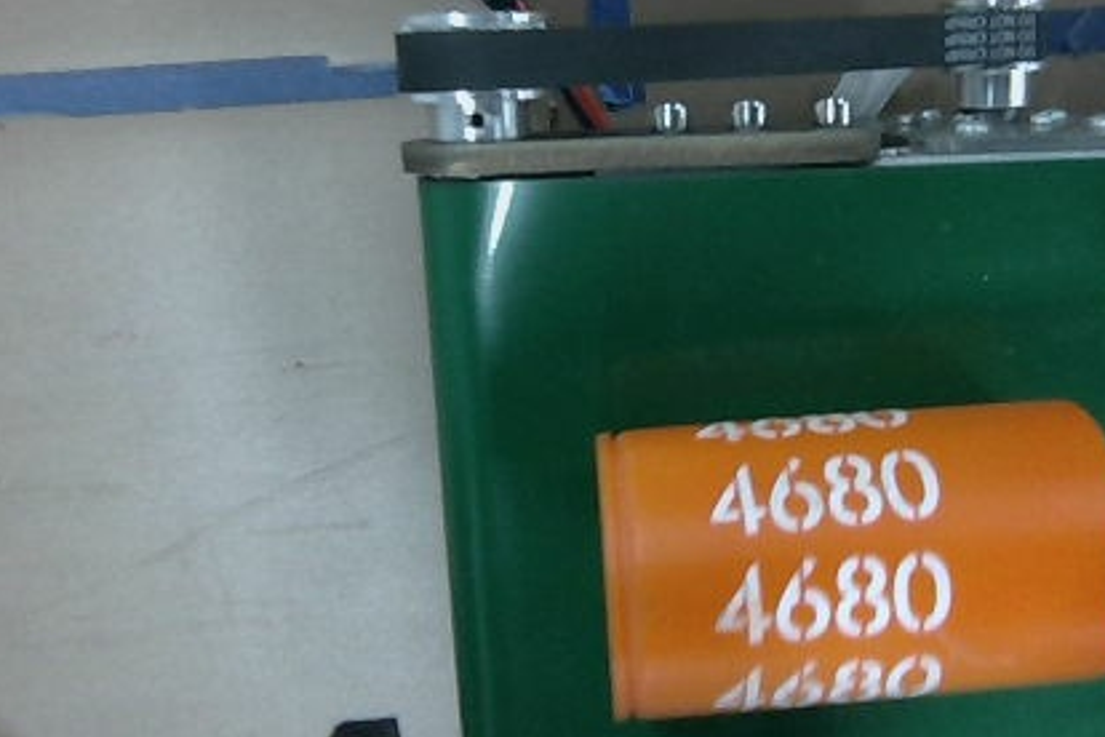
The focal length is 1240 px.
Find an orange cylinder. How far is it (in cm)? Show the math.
Pixel: (860, 556)
Endpoints: (859, 413), (880, 698)
Span in the image = √((880 - 859)² + (698 - 413)²) = 286 px
Actual span ≈ 4.4 cm
Depth = focal length × actual span / span in the image = 1240 × 4.4 / 286 = 19.1 cm
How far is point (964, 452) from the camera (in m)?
0.195
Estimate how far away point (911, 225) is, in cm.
21.5
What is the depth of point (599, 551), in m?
0.224
